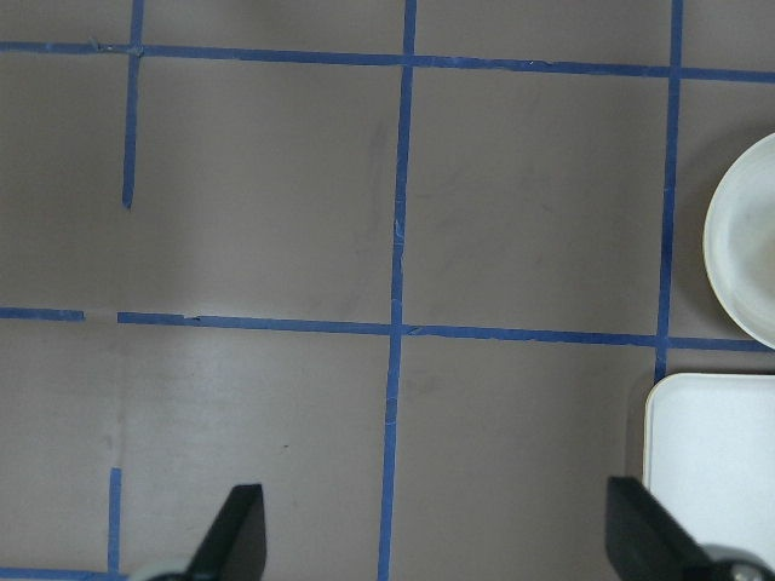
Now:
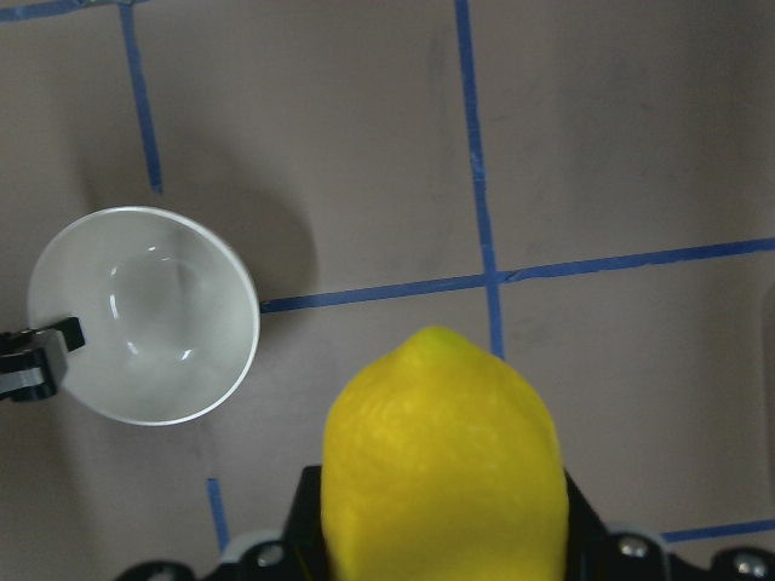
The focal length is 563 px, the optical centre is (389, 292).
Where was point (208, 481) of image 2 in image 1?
[113, 470]
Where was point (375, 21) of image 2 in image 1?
[333, 102]
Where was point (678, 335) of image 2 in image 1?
[553, 409]
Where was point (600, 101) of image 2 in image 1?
[507, 196]
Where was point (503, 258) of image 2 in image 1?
[409, 313]
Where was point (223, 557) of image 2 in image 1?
[110, 547]
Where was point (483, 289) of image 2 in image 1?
[388, 338]
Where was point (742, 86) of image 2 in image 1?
[627, 204]
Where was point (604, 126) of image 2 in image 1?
[508, 217]
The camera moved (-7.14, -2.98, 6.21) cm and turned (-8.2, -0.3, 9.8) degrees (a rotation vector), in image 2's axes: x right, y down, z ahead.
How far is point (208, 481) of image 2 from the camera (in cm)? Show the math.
Same point in image 1: (113, 470)
Lens distortion: small
With the camera's turn undone = (113, 470) rotated by (8.2, 0.3, -9.8) degrees = (153, 426)
Disparity in x = 153 - 208 = -55 px
Pixels from centre = 153 - 389 = -236 px
Depth = (focal length * move right - pixels from centre * move ahead) / disparity = (563 * (-7.14) - (-236) * 6.21) / (-55) = (-4019.82 - (-1465.56)) / (-55) = -2554.26 / (-55) = 46.4 cm
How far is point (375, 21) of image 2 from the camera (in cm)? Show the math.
Same point in image 1: (333, 102)
Lens distortion: small
With the camera's turn undone = (333, 102) rotated by (8.2, 0.3, -9.8) degrees = (292, 21)
Disparity in x = 292 - 375 = -83 px
Pixels from centre = 292 - 389 = -97 px
Depth = (focal length * move right - pixels from centre * move ahead) / disparity = (563 * (-7.14) - (-97) * 6.21) / (-83) = (-4019.82 - (-602.37)) / (-83) = -3417.45 / (-83) = 41.2 cm
